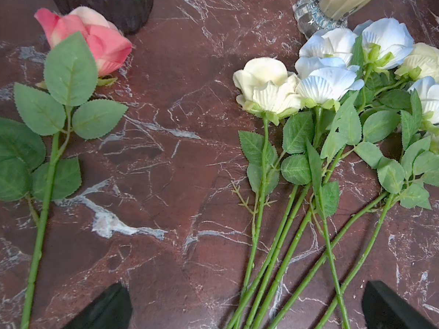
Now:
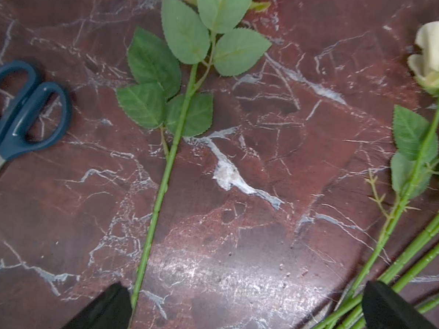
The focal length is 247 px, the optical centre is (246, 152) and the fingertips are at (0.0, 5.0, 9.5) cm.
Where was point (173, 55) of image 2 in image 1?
[32, 131]
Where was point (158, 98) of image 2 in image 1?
[19, 170]
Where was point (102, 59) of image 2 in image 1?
out of view
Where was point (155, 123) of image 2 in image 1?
[18, 194]
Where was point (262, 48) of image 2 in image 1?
[120, 112]
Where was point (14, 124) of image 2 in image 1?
out of view
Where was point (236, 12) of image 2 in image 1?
[86, 88]
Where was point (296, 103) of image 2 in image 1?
[159, 147]
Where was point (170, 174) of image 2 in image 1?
[43, 241]
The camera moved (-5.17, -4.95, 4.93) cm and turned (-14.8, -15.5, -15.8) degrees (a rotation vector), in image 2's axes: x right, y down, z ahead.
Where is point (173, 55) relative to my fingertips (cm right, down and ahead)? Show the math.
Match in image 1: (32, 131)
Lens distortion: small
Corrected for the turn = (32, 131) rotated by (14.8, 15.5, 15.8) degrees = (137, 28)
Parallax in x = 137 - 173 = -36 px
Pixels from centre = 137 - 246 = -109 px
Depth = (focal length · move right - pixels from centre · move ahead) / parallax = (247 · (-5.17) - (-109) · 4.93) / (-36) = (-1276.99 - (-537.37)) / (-36) = -739.62 / (-36) = 20.5 cm
Right of the camera ≈ -6.1 cm
Down from the camera ≈ -7.6 cm
Offset = (right, down, depth) - fingertips = (-6.1, -7.6, 20.5) - (0.0, 5.0, 9.5) = (-6.1, -12.6, 11.0) cm
Between the fingers? no
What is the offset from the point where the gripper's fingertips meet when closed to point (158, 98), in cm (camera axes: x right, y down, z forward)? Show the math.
Match in image 1: (19, 170)
Lens distortion: small, but non-square pixels can throw off triangulation
Depth by eye ≈ 19.7 cm
Right of the camera ≈ -7.0 cm
Down from the camera ≈ -4.1 cm
Offset = (right, down, depth) - fingertips = (-7.0, -4.1, 19.7) - (0.0, 5.0, 9.5) = (-7.0, -9.1, 10.2) cm
Between the fingers? no
